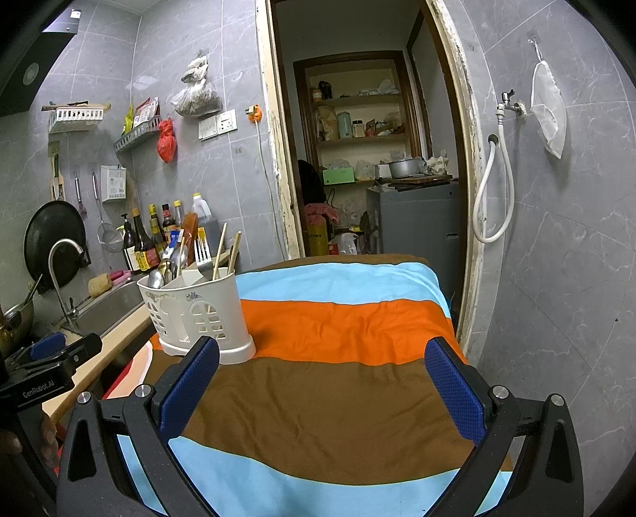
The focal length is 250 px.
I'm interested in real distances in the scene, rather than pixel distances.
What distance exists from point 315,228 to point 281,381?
155.9 cm

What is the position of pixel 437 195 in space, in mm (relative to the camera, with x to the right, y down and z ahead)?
(598, -372, 1104)

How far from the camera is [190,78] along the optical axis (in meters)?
0.620

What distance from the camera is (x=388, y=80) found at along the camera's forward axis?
159.4 cm

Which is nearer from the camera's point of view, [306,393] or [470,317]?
[306,393]

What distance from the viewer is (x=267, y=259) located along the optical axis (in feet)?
3.121

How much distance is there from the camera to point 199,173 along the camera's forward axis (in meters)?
0.855

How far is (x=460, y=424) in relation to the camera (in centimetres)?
6.6

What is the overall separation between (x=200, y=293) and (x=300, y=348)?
6.25 inches

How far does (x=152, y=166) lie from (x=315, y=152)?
1.385 meters

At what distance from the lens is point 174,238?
0.861m

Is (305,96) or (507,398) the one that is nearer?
(507,398)

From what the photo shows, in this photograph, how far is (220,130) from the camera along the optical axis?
771 millimetres

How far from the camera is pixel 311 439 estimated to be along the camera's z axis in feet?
0.643

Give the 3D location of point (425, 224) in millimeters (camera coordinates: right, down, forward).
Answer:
(548, -225, 1162)

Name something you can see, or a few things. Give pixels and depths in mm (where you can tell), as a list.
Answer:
- tiled wall [557, 278]
- holder [199, 314]: 296 mm

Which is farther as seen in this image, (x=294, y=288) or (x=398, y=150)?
(x=398, y=150)

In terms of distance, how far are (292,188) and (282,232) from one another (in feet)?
0.570
